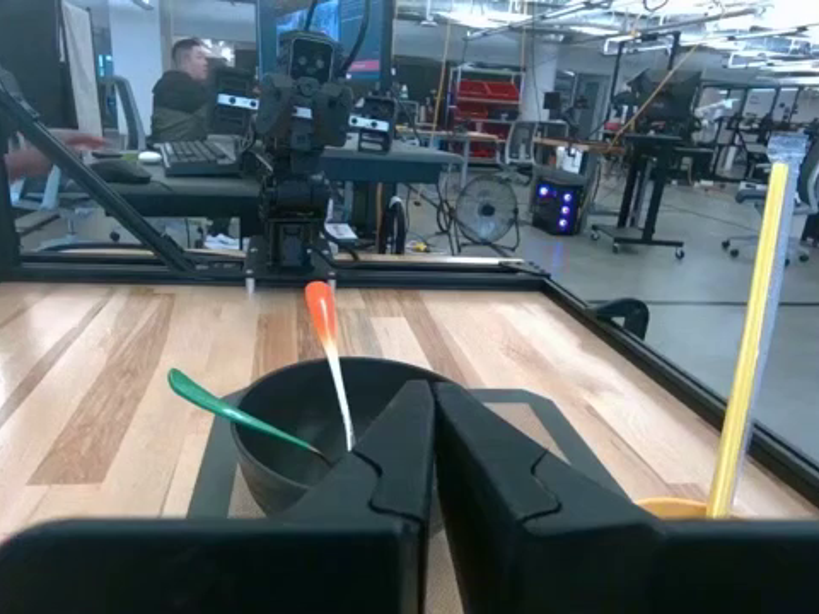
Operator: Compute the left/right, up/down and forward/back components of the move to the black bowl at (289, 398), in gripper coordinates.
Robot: 7.2 cm to the left, 12.8 cm down, 22.9 cm forward
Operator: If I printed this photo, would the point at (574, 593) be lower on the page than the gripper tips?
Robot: Yes
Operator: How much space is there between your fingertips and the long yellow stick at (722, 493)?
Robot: 16.5 cm
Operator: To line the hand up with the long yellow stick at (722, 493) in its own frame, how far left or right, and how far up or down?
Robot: 11.9 cm to the right, 8.4 cm down
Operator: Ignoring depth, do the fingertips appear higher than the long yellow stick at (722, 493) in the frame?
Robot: Yes
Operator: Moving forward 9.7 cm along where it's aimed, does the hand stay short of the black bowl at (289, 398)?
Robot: Yes
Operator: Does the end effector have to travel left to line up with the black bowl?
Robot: Yes
